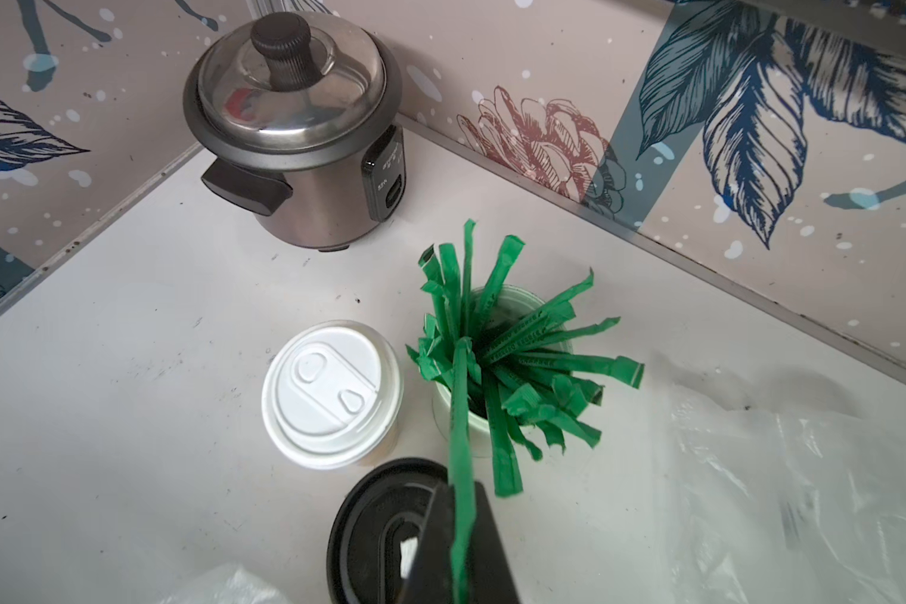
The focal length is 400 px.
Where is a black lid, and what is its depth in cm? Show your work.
Location: (384, 510)
Opposite edges: (333, 524), (399, 550)
Apparent size = √((399 - 333)² + (550 - 524)²) = 71 px
True size ≈ 4.1 cm
Depth = focal length × true size / apparent size = 400 × 4.1 / 71 = 23.1 cm
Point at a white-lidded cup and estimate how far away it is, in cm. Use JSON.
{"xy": [332, 386], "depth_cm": 25.3}
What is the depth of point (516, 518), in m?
0.386
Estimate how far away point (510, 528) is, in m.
0.382
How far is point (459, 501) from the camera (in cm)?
8.5
